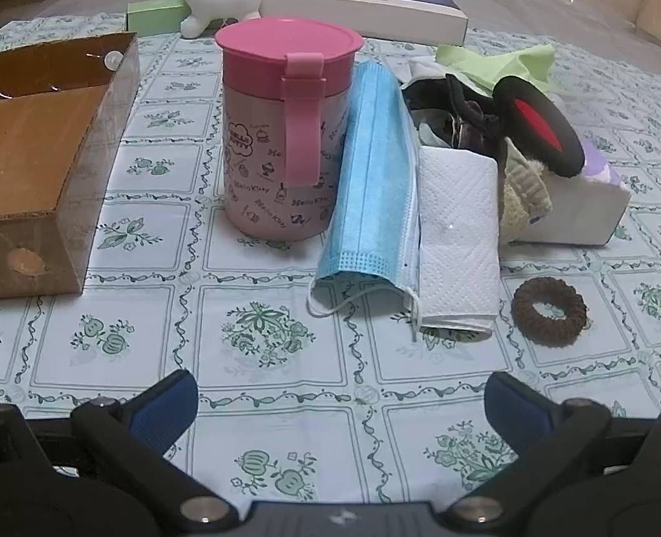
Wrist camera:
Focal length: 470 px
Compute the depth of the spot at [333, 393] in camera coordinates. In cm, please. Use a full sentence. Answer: From the lens, the spot at [333, 393] is about 24.2 cm away.
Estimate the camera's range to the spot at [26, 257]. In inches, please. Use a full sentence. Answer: The camera is separated from the spot at [26, 257] by 9.3 in.
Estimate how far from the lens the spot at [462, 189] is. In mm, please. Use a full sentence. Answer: Along the camera's viewing axis, the spot at [462, 189] is 284 mm out.
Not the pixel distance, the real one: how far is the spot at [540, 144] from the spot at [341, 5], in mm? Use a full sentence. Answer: The direct distance between the spot at [540, 144] and the spot at [341, 5] works out to 508 mm.
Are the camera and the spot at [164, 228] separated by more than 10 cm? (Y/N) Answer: Y
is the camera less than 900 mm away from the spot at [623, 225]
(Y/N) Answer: Y
